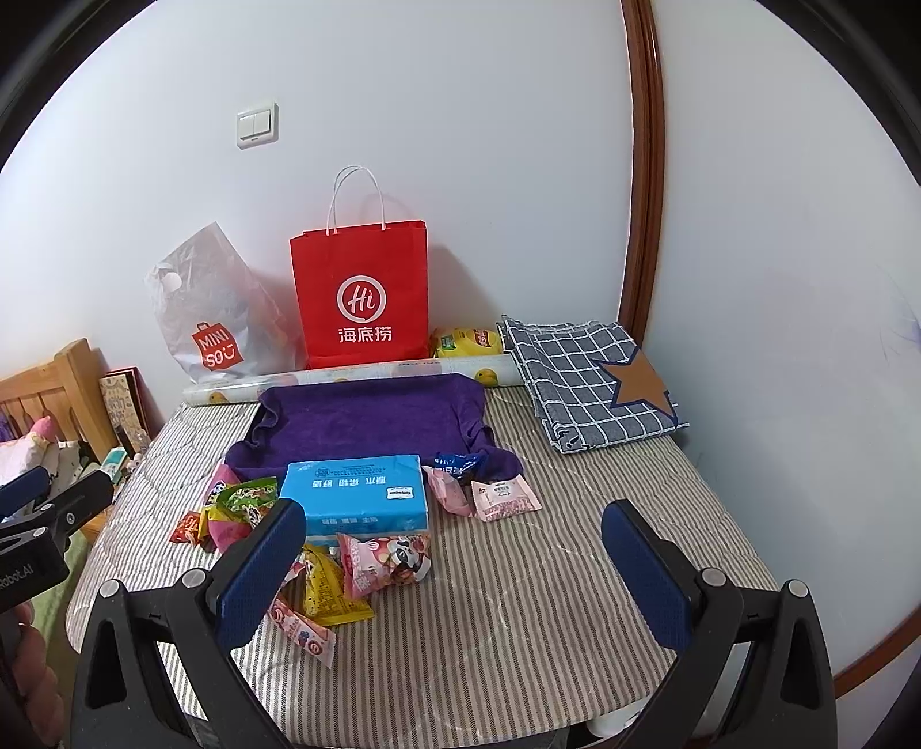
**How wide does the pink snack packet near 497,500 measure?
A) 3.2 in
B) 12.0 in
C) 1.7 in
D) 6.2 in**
C) 1.7 in

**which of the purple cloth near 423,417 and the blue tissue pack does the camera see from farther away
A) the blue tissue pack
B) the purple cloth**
B) the purple cloth

